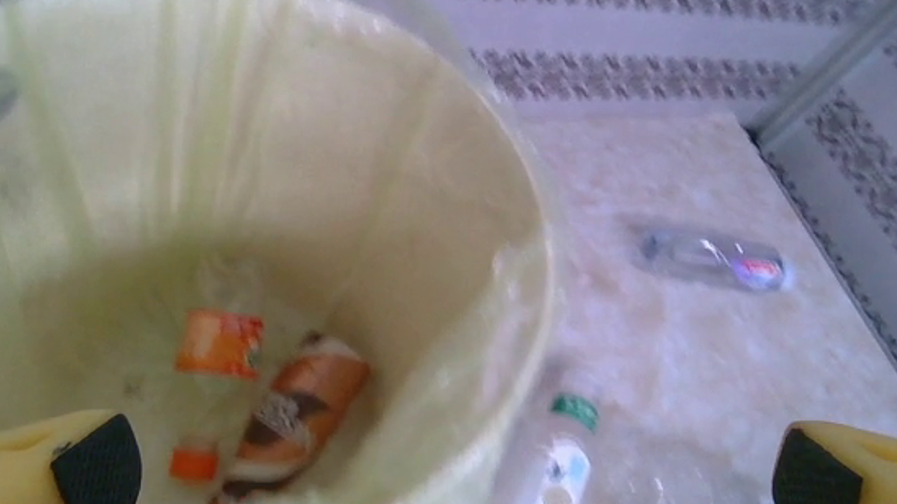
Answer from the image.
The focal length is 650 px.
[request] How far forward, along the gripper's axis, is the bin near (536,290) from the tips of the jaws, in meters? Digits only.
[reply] 0.154
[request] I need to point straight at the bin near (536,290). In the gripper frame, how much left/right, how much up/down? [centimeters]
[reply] 3.3 to the right, 7.2 down
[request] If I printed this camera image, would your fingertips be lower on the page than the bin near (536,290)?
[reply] yes
